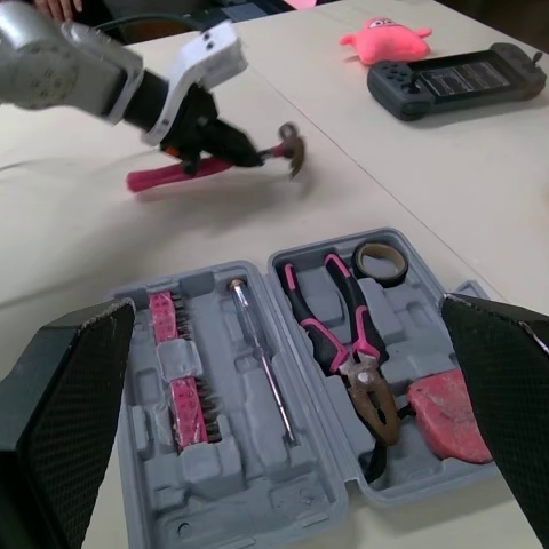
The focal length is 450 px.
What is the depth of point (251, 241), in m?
0.399
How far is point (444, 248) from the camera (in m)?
0.386
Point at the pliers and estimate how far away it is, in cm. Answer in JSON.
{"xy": [357, 363], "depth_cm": 30.7}
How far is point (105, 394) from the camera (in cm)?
8.1
